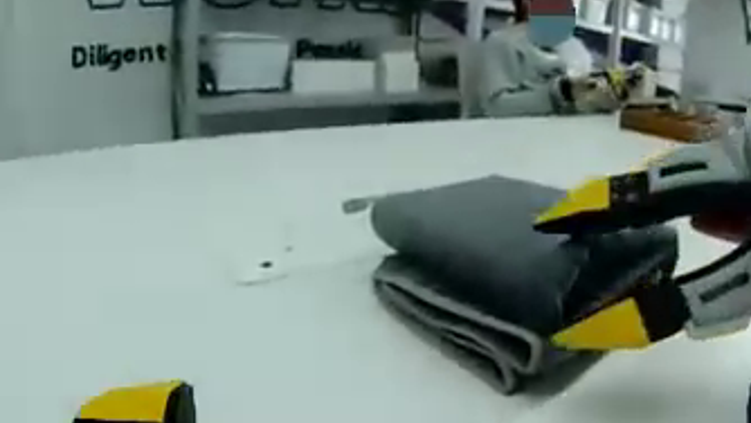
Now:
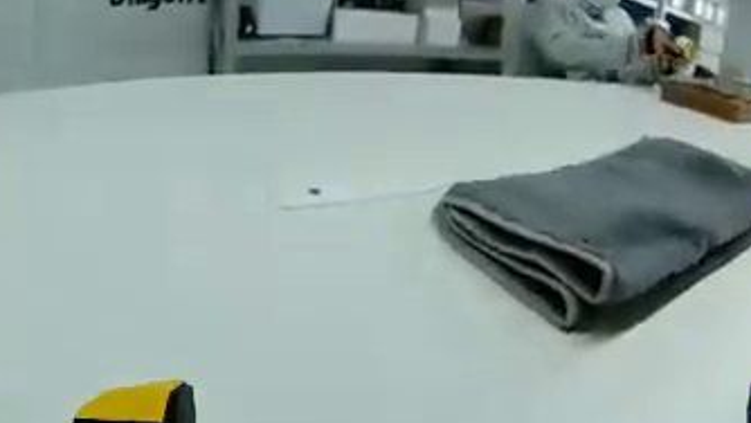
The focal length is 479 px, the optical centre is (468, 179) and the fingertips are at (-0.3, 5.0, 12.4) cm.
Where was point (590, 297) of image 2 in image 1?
[522, 362]
